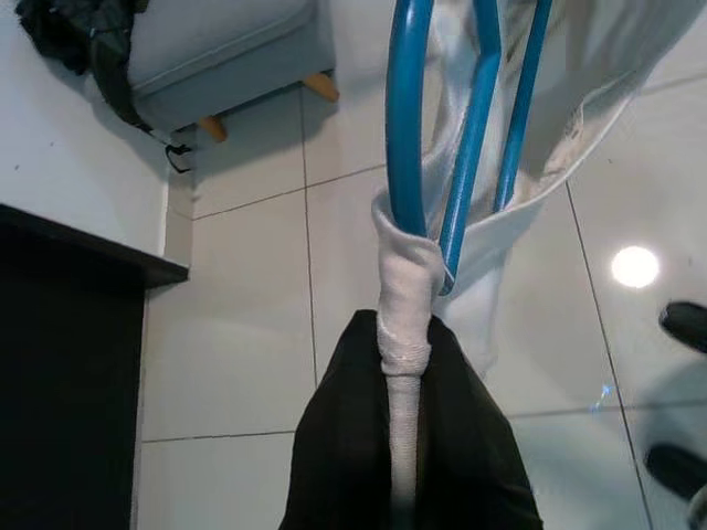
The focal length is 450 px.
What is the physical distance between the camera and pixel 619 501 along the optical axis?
0.695 metres

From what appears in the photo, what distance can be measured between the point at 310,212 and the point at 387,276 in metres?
0.959

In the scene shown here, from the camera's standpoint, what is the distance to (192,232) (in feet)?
3.716

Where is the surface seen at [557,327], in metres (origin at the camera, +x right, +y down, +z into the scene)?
(0.352, 0.118, 0.794)

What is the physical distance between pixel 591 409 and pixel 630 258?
0.271 meters

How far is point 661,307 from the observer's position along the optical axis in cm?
75.1

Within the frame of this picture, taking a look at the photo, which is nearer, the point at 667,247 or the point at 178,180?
the point at 667,247

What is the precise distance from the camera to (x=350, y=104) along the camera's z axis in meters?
1.062

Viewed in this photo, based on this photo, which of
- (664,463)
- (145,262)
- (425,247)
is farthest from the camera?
(145,262)

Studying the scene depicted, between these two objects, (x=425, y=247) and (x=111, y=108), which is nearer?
(x=425, y=247)

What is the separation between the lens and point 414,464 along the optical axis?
6.8cm

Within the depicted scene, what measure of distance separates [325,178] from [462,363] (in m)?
0.984

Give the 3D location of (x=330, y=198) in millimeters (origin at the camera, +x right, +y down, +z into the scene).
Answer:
(-64, -143, 1011)

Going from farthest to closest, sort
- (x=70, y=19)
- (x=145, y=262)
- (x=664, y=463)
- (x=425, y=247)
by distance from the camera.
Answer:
(x=145, y=262), (x=70, y=19), (x=664, y=463), (x=425, y=247)

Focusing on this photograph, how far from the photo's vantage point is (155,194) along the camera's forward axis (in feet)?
3.444

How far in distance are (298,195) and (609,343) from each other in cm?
70.0

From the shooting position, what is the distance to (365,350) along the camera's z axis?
0.074 meters

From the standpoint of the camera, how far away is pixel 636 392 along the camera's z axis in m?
0.727

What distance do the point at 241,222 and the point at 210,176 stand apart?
0.184 meters

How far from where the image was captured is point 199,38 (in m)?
0.805

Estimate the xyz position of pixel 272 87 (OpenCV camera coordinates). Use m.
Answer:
(-0.184, -0.368, 0.947)

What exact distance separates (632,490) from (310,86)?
0.972 metres
